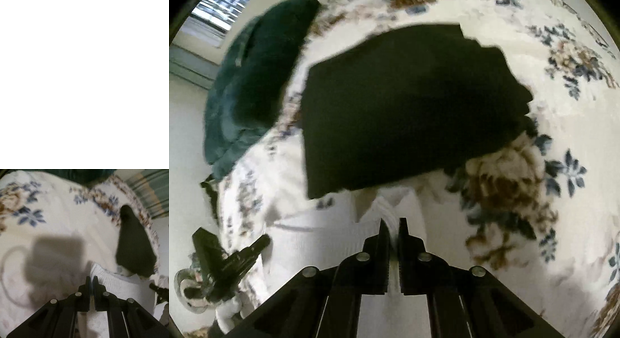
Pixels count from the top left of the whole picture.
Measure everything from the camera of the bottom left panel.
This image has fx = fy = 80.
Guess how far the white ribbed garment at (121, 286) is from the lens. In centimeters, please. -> Around 16.6 cm.
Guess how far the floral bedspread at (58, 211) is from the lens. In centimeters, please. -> Around 12.0 cm.
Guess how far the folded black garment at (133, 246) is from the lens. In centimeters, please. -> Around 20.5 cm.
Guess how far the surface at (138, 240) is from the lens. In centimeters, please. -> Around 22.3 cm.
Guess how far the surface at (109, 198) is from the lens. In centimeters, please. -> Around 23.0 cm.
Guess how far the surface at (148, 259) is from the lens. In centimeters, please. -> Around 23.6 cm.
